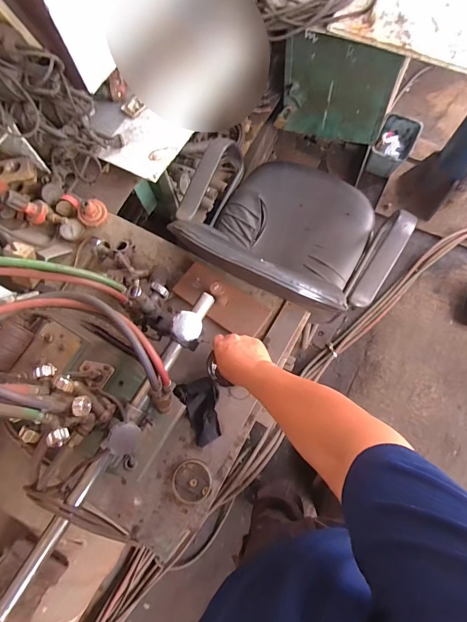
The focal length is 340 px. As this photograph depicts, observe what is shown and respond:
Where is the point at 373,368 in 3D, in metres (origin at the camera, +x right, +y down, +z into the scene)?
(0.576, 0.237, 1.413)

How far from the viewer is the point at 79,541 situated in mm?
864

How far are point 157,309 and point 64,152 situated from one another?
22.10 inches

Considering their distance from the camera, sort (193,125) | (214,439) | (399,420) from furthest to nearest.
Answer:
(399,420) > (193,125) > (214,439)

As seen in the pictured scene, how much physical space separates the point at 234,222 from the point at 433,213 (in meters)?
0.970

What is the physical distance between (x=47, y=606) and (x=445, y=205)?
1.916 meters

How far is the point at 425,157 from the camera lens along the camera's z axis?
1.511 metres

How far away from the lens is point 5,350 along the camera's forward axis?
677 millimetres

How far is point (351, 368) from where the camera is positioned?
142.2 centimetres

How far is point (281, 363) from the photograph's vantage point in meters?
0.779

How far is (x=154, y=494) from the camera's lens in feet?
2.336

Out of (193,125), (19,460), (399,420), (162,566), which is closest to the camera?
(19,460)

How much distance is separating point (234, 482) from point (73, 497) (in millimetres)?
577

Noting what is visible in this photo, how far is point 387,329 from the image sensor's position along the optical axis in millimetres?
1451

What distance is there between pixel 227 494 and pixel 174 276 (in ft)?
2.135

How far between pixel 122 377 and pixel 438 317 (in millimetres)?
1332

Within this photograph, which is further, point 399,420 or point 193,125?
point 399,420

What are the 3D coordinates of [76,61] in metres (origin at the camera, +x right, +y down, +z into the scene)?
(-0.340, -0.539, 0.744)

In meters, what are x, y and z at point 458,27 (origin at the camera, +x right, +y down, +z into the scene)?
(0.622, -0.783, 0.951)

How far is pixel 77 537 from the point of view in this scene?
2.842 ft

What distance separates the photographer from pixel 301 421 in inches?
16.55

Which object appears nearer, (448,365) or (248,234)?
(248,234)

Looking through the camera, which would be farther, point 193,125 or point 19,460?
point 193,125
